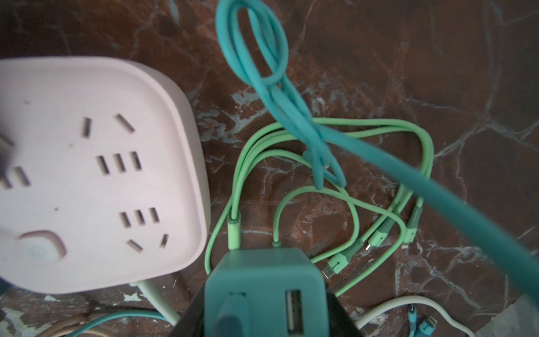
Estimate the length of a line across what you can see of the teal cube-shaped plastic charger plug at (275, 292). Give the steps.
Actual size: about 4.0 cm
Edges: (204, 292), (325, 292)
Apparent size = 325 - 204 = 121 px
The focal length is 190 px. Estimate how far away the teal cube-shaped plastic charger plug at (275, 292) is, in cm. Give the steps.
Depth = focal length * actual size / apparent size = 190 * 4.0 / 121 = 6.3 cm
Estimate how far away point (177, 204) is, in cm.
8.9
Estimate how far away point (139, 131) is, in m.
0.075
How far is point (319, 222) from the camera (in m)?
0.144
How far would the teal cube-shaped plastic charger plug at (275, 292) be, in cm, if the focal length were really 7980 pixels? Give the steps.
Depth = focal length * actual size / apparent size = 7980 * 4.0 / 121 = 263.8 cm
